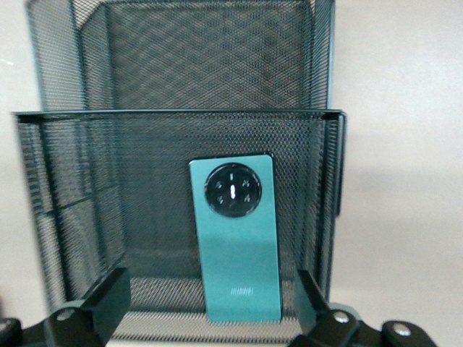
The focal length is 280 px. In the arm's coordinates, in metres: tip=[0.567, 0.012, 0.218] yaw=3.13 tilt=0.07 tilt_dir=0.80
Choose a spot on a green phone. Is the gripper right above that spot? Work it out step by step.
Green phone: pixel (235, 238)
Where the gripper would land: (224, 228)
Offset right in the image ≈ 0.010 m
Offset up in the image ≈ -0.010 m
Image right, in the arm's axes = (cos(yaw), sin(yaw)) = (cos(3.13), sin(3.13)) = (-1.000, 0.012)
Image up, in the arm's axes = (-sin(yaw), cos(yaw)) = (-0.012, -1.000)
Move = offset right × image right + offset up × image up = 0.010 × (-1.000, 0.012) + (-0.010) × (-0.012, -1.000) = (-0.010, 0.010) m
Target = tip + move = (0.567, 0.012) + (-0.010, 0.010) = (0.557, 0.022) m
Length of the move = √((-0.010)² + 0.010²) = 0.014 m
Lined up (within 0.02 m)? 0.014 < 0.02, so yes
